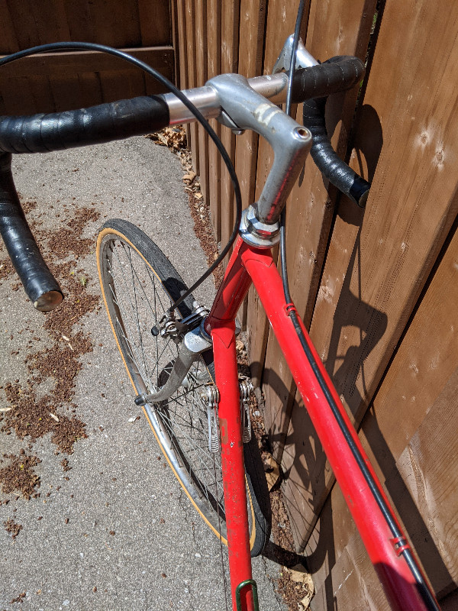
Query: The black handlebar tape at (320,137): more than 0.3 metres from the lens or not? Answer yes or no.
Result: Yes
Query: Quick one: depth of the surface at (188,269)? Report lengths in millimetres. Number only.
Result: 1348
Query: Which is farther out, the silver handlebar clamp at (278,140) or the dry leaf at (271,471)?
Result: dry leaf
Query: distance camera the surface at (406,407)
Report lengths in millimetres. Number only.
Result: 598
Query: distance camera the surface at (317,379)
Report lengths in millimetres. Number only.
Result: 526
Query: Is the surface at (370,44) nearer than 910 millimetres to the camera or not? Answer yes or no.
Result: Yes
